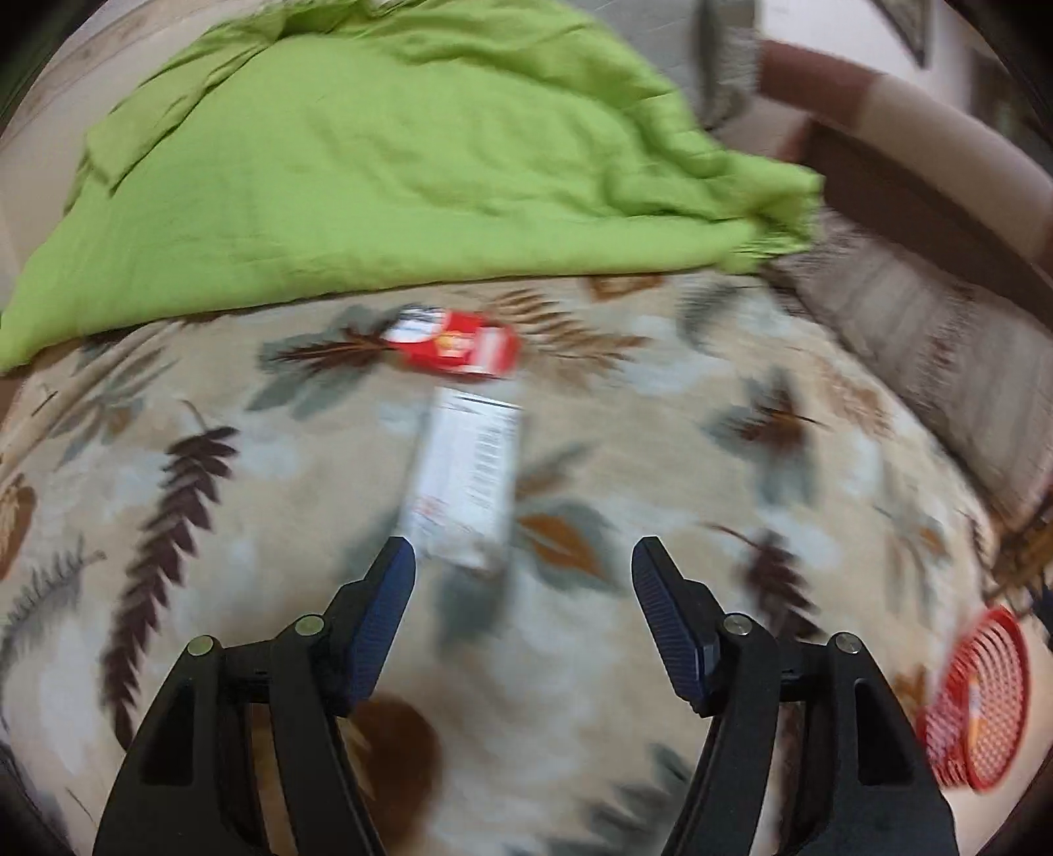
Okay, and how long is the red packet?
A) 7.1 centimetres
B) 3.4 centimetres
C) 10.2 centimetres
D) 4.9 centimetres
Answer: C
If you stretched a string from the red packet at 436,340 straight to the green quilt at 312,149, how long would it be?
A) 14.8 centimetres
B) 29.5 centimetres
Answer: B
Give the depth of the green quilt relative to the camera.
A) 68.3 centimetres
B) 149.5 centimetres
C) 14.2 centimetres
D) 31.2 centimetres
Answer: D
